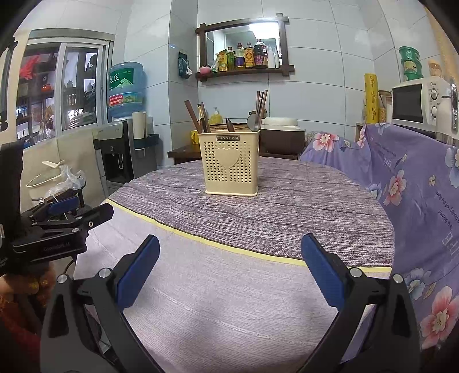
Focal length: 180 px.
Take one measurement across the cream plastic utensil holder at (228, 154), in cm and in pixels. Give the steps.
Actual size ~ 13.2 cm
Opposite edges: (203, 164), (257, 163)
Size in the image = sqrt((257 - 203)**2 + (164 - 163)**2) = 54 px
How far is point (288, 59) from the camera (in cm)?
102.2
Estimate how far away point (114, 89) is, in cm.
83.2
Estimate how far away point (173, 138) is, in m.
1.137
